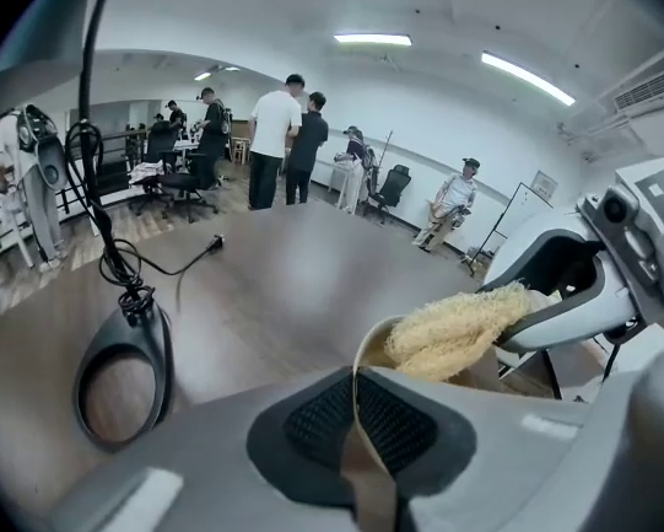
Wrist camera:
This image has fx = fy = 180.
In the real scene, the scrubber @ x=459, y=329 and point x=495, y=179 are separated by 3.91 m, point to point.
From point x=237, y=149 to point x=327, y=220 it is 5.14 m.
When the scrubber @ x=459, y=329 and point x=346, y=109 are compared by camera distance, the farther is point x=346, y=109.
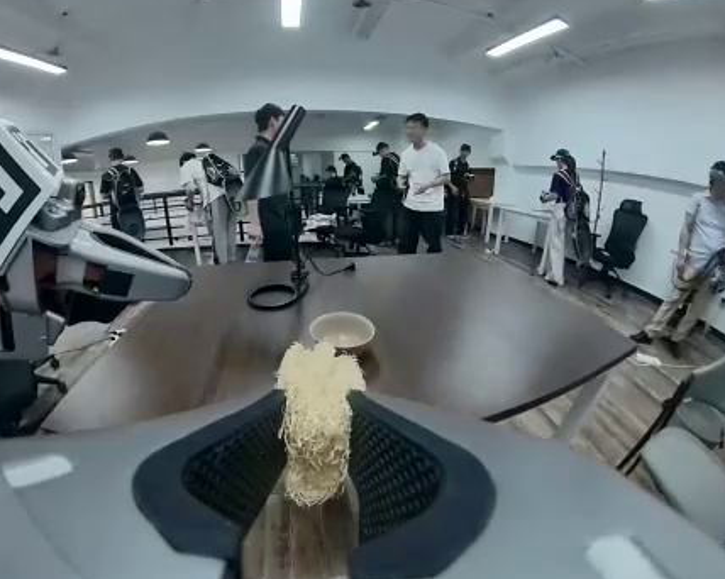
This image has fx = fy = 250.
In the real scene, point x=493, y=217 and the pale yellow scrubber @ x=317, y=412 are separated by 5.23 m, point to point.
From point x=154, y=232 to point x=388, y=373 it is 4.48 m.
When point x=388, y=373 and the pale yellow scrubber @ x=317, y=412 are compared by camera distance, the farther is point x=388, y=373.
